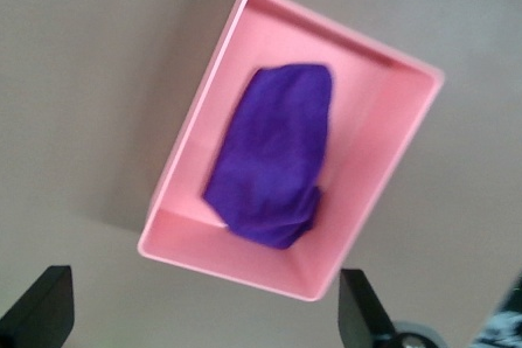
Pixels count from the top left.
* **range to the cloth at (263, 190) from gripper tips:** 17 in
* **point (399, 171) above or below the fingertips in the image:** above
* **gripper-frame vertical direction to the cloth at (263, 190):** down
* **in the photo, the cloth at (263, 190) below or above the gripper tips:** above
